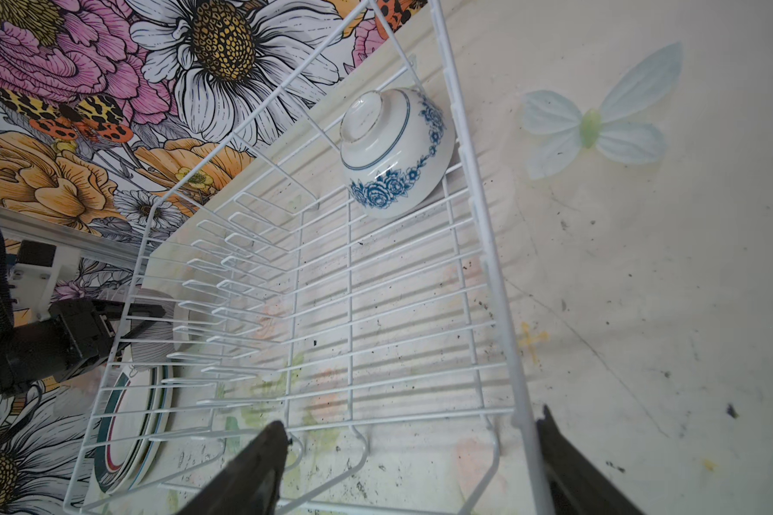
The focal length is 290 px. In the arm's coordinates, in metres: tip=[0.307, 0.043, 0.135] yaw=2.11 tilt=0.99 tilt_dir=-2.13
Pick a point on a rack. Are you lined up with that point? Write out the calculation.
Rack: at (307, 286)
Where the gripper would land if it went straight down: (512, 414)
Offset right in the picture ≈ -0.222 m
Offset up in the picture ≈ 0.124 m
Picture right, in the arm's axes = (cos(yaw), sin(yaw)) = (cos(2.11), sin(2.11)) = (-0.513, 0.858)
Picture up, in the arm's axes = (-sin(yaw), cos(yaw)) = (-0.858, -0.513)
Move = offset right × picture right + offset up × picture up = -0.222 × (-0.513, 0.858) + 0.124 × (-0.858, -0.513) = (0.007, -0.254) m
Goal = tip + move = (0.307, 0.043) + (0.007, -0.254) = (0.314, -0.211) m
Distance to move = √(0.007² + (-0.254)²) = 0.254 m
Lined up (within 0.02 m)? 0.254 ≥ 0.02, so no
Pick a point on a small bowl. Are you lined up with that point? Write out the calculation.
Small bowl: at (396, 132)
Where the gripper would land if it went straight down: (512, 414)
Offset right in the picture ≈ -0.042 m
Offset up in the picture ≈ 0.188 m
Picture right, in the arm's axes = (cos(yaw), sin(yaw)) = (cos(2.11), sin(2.11)) = (-0.513, 0.858)
Picture up, in the arm's axes = (-sin(yaw), cos(yaw)) = (-0.858, -0.513)
Move = offset right × picture right + offset up × picture up = -0.042 × (-0.513, 0.858) + 0.188 × (-0.858, -0.513) = (-0.140, -0.132) m
Goal = tip + move = (0.307, 0.043) + (-0.140, -0.132) = (0.167, -0.089) m
Distance to move = √((-0.140)² + (-0.132)²) = 0.192 m
Lined up (within 0.02 m)? 0.192 ≥ 0.02, so no
